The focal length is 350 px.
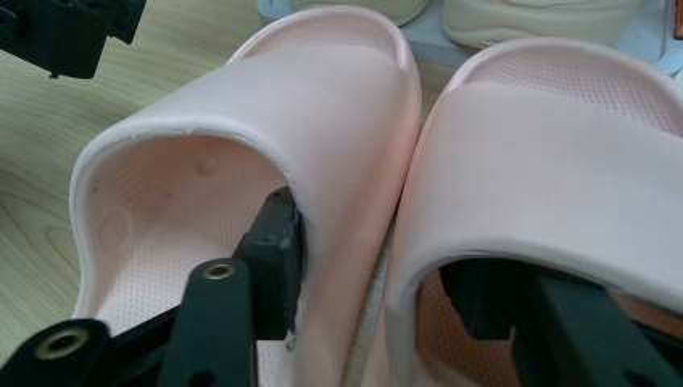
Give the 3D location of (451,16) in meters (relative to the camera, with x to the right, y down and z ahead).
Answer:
(0.055, -0.088, 0.173)

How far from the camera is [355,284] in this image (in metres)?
0.104

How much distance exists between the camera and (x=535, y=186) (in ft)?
0.236

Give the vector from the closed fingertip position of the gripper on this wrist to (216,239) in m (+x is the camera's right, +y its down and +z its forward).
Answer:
(-0.061, 0.013, 0.034)

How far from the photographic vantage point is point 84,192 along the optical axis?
0.349 feet

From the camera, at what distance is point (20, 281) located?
6.45 inches

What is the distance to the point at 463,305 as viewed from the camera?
0.076 meters

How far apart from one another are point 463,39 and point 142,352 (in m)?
0.180

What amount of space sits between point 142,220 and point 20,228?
0.343ft

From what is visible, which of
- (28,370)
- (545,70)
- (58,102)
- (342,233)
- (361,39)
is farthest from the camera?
(58,102)

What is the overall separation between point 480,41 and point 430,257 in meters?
0.136

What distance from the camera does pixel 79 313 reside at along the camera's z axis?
11.5 centimetres

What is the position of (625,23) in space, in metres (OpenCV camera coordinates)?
(0.127, -0.076, 0.155)

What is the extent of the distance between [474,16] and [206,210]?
0.485 feet

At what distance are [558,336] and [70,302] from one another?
0.186 metres

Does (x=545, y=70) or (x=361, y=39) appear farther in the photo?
(x=361, y=39)

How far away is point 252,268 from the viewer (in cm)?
6.7

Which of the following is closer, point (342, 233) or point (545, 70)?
point (342, 233)

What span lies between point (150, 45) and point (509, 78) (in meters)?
0.238

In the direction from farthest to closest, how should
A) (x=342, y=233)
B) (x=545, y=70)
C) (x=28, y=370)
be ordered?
(x=545, y=70), (x=342, y=233), (x=28, y=370)

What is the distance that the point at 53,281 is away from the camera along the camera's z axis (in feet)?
0.529

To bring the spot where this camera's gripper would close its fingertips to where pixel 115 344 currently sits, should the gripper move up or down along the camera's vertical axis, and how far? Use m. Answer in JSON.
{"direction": "down", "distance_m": 0.018}

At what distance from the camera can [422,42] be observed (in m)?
0.195

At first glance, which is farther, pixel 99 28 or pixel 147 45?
pixel 147 45

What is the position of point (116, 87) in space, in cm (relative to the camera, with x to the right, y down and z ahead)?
(-14.8, -6.9, 22.9)

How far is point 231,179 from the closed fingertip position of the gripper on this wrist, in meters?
0.073

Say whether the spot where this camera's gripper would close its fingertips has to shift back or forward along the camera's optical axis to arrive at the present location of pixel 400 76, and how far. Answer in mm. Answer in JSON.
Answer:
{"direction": "forward", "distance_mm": 29}
